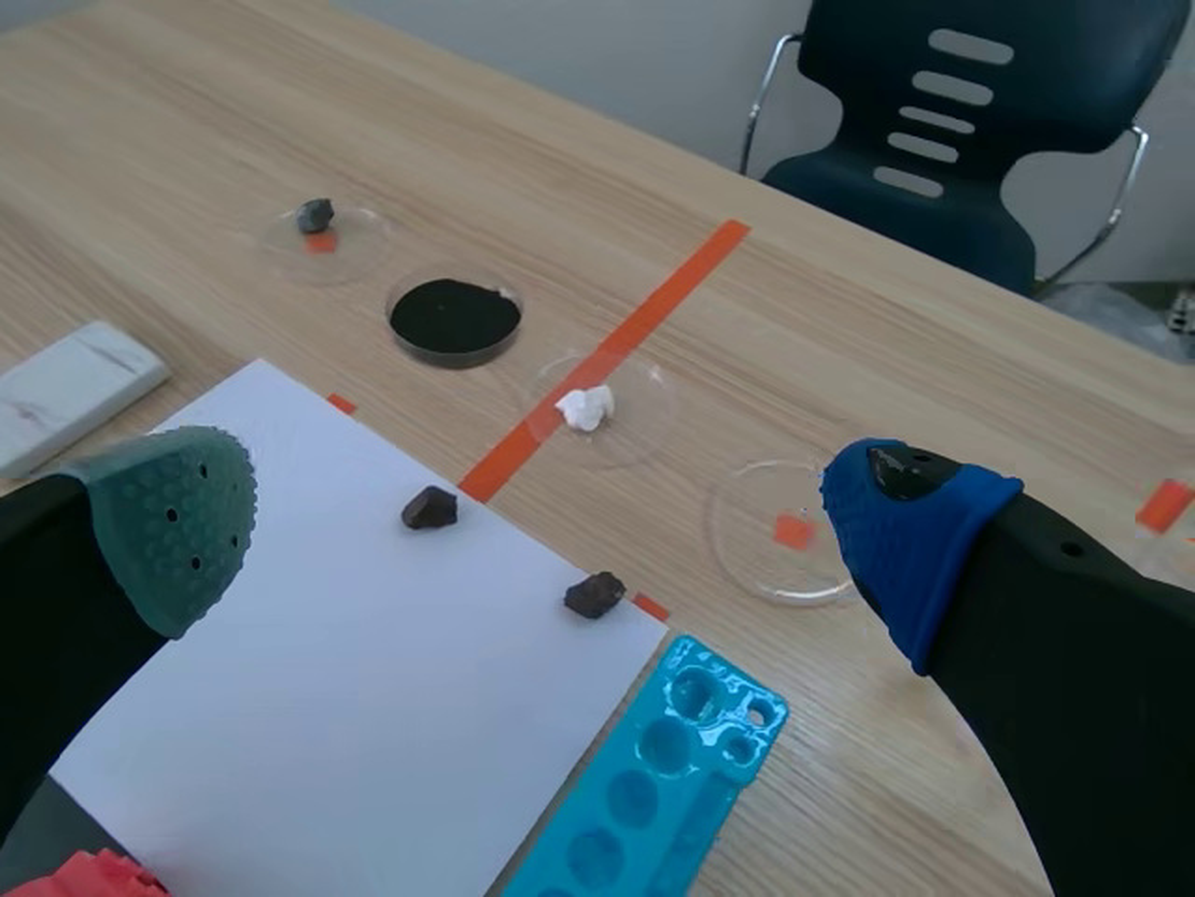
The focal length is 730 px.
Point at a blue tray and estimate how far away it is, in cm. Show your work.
Location: (632, 832)
Endpoints: (590, 760), (712, 843)
Size in pixels = sqrt((712 - 590)**2 + (843 - 760)**2) = 148 px
True size ~ 5.1 cm
Depth = focal length * true size / size in pixels = 730 * 5.1 / 148 = 25.2 cm
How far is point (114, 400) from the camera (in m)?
0.40
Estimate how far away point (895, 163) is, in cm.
114.8
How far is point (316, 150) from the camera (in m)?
0.59
